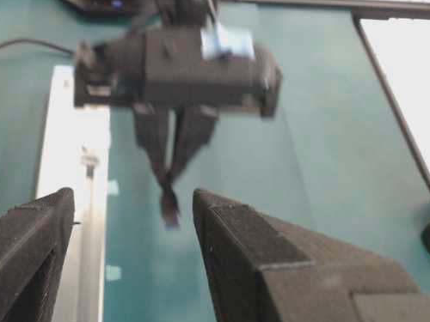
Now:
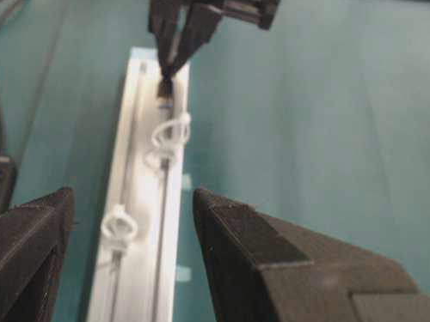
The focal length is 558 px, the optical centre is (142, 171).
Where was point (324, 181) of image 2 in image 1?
[243, 177]
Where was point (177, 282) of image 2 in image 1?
[107, 279]
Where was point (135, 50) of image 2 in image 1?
[57, 67]
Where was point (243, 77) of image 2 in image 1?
hidden
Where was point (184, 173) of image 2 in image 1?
[110, 180]
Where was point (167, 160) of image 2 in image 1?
[92, 167]
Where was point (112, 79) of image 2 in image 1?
[38, 97]
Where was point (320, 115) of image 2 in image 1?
[236, 118]
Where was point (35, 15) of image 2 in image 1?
out of view
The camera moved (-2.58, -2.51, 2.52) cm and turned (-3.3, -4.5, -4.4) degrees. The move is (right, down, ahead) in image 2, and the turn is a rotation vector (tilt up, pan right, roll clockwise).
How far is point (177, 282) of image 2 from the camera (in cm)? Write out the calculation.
Same point in image 1: (107, 279)
Lens distortion: small
With the camera's turn undone = (107, 279) rotated by (3.3, 4.5, 4.4) degrees = (144, 245)
Parallax in y = 245 - 282 = -37 px
Pixels from centre = 245 - 171 = 74 px
Depth = (focal length * move down - pixels from centre * move ahead) / parallax = (558 * (-2.51) - 74 * 2.52) / (-37) = (-1400.58 - 186.48) / (-37) = -1587.06 / (-37) = 42.9 cm
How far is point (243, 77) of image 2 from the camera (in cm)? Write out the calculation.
Same point in image 1: hidden, so can't triangulate
Depth ≈ 57.7 cm
